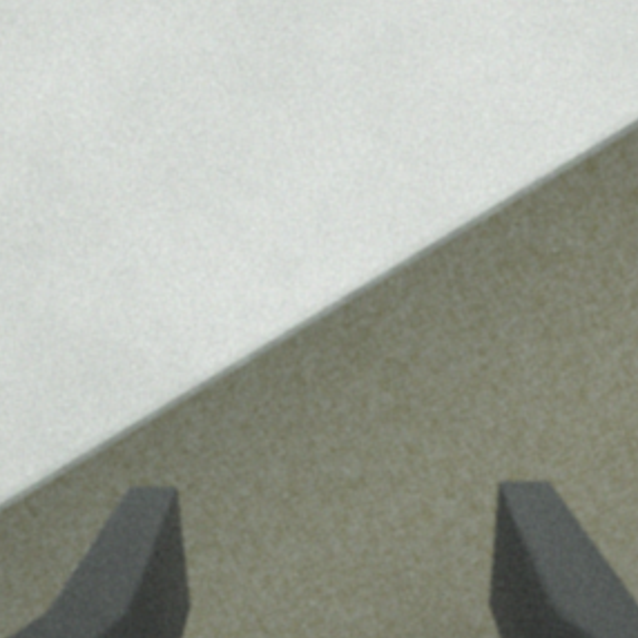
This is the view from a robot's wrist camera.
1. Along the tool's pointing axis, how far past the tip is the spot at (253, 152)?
139 millimetres
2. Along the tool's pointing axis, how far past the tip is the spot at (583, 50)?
145 millimetres
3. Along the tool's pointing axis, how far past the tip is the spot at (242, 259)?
129 millimetres
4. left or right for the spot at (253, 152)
left
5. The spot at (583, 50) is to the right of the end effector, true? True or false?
true
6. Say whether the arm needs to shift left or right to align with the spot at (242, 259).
left
